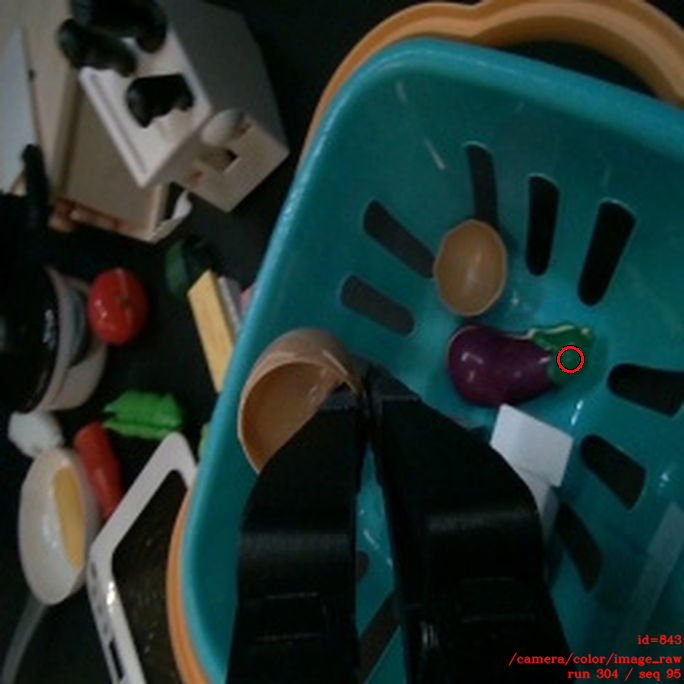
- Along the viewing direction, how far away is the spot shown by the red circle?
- 23.6 cm.
